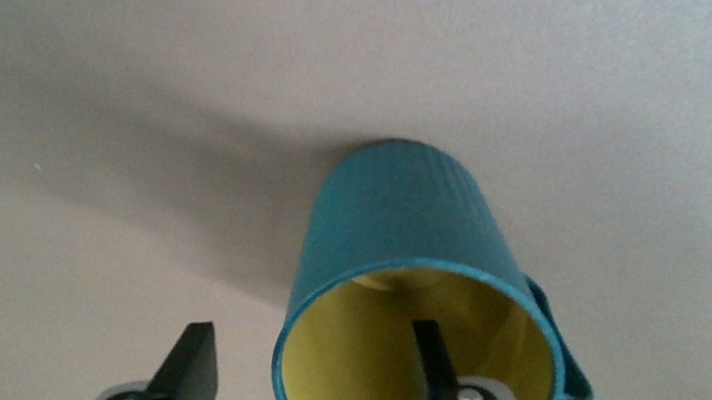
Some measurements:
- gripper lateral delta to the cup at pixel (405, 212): right: 3 centimeters
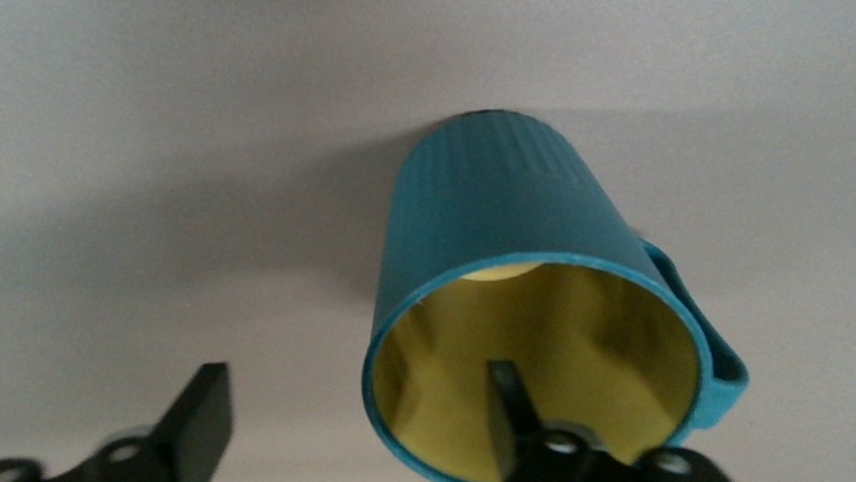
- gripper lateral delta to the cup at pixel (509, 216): right: 4 centimeters
